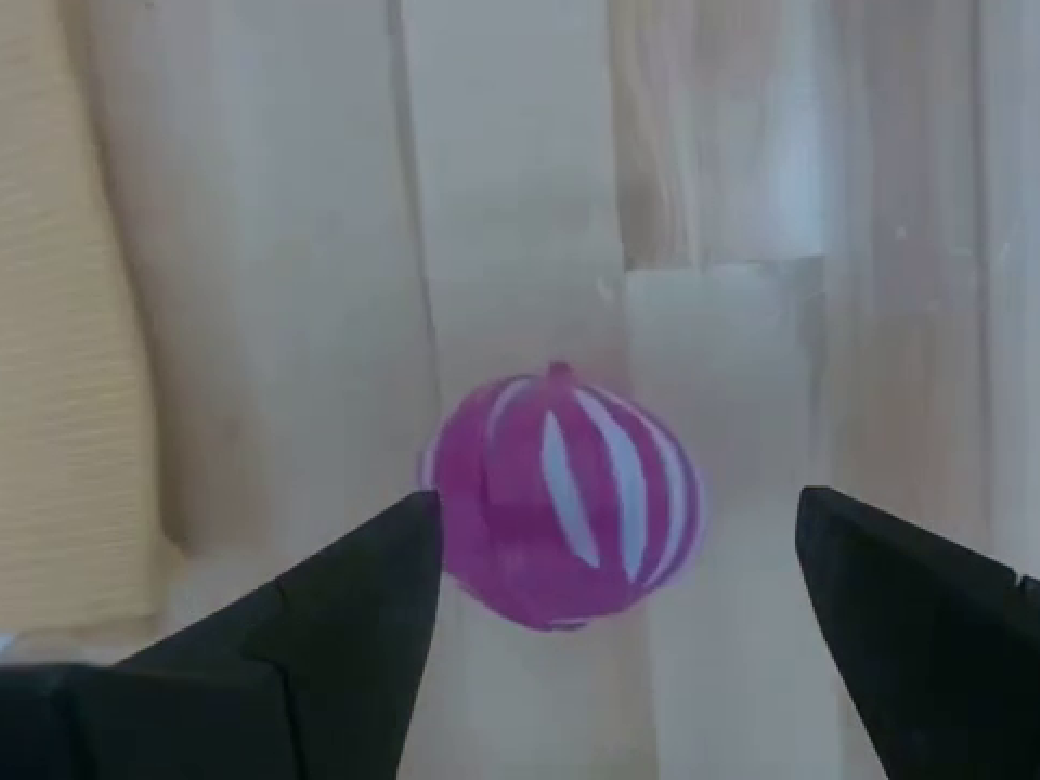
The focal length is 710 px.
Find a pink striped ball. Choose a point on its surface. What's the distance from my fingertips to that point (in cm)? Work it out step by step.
Where the fingertips would meet: at (624, 514), depth ≈ 10.9 cm
Pink striped ball: at (564, 477), depth ≈ 11.2 cm
Forward = object depth − fingertip depth = 11.2 − 10.9 = 0.3 cm
Right of the fingertips ≈ -0.9 cm
Down from the fingertips ≈ -0.5 cm
Distance = √(forward² + right² + down²) = √(0.3² + (-0.9)² + (-0.5)²) = 1.1 cm
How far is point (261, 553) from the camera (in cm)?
16.7
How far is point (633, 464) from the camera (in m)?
0.115
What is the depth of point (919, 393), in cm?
15.6
